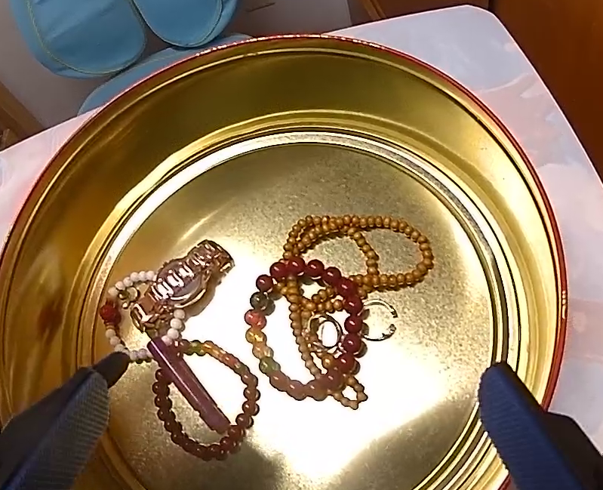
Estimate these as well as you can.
- the surface at (36, 125) z-depth (cm): 132.2
- the surface at (410, 365) depth from viewpoint (cm): 22.2
- deeper of the surface at (240, 289) and the surface at (525, 405): surface at (240, 289)
- the surface at (224, 263) observed depth (cm): 27.0
- camera depth of the surface at (225, 355) (cm): 24.3
- the surface at (101, 120) distance from lens (cm): 24.5
- direct distance the surface at (36, 125)–the surface at (101, 120) (cm): 135.9
- point-to-point distance the surface at (525, 405)–the surface at (225, 355) (cm): 18.0
